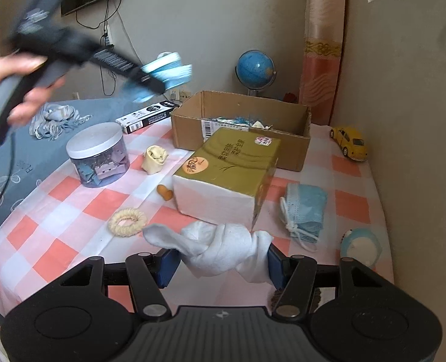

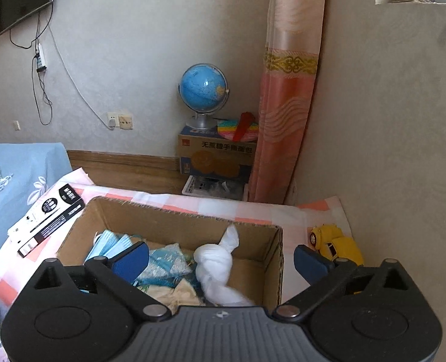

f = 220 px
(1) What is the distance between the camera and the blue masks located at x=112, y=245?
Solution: 22.1 cm
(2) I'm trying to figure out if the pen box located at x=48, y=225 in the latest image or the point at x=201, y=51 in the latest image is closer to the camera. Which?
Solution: the pen box located at x=48, y=225 in the latest image
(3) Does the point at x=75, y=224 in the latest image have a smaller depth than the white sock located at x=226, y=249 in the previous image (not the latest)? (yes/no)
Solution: no
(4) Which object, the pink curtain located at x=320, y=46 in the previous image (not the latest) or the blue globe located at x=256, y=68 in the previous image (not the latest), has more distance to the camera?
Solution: the blue globe
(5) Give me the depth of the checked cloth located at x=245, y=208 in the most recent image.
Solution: 35.1 cm
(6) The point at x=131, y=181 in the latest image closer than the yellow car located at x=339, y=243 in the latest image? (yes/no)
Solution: no
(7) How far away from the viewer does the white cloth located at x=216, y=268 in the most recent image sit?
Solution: 21.8 cm
